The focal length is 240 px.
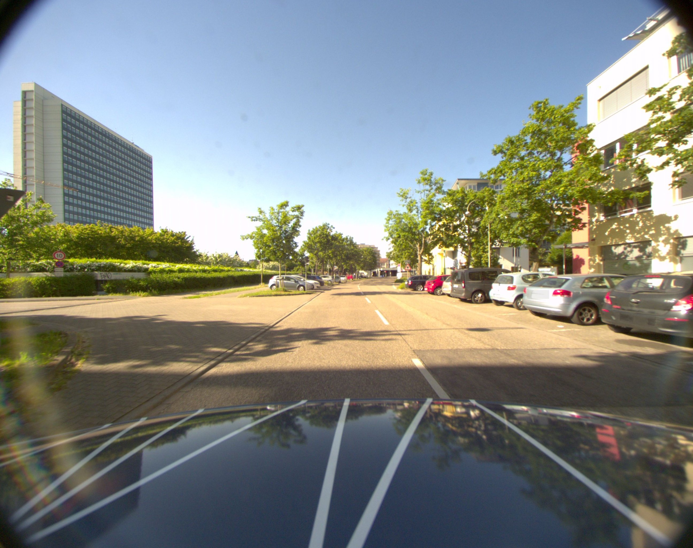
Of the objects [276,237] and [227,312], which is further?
[276,237]

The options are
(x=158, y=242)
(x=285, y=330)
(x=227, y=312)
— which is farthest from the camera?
(x=158, y=242)

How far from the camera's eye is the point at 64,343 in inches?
202

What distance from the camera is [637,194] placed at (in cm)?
1533

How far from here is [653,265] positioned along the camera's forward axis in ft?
45.7

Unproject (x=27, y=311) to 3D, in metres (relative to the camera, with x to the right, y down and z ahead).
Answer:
(-13.59, 1.45, 10.32)

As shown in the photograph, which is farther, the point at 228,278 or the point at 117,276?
the point at 228,278

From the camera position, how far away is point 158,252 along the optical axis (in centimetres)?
3373

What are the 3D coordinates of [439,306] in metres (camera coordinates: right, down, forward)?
(5.10, 1.66, 13.47)

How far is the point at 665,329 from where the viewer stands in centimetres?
470

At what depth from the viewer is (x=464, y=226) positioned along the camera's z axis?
25085 mm

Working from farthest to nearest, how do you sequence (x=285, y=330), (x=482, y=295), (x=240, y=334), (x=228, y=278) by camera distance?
(x=228, y=278) > (x=482, y=295) > (x=285, y=330) > (x=240, y=334)

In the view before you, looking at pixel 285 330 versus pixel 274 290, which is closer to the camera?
pixel 285 330

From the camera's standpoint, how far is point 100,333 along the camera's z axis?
6.56m

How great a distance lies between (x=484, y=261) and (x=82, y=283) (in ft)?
152

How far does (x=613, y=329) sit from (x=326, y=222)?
4169 cm

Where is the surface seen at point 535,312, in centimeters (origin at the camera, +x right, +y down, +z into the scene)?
(586, 110, 758)

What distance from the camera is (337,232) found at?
174 ft

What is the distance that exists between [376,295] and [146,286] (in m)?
16.5

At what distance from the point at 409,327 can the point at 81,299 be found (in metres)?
19.2

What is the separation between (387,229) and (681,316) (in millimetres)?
25456

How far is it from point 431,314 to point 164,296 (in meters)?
16.8

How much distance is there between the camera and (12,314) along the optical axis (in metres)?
9.25
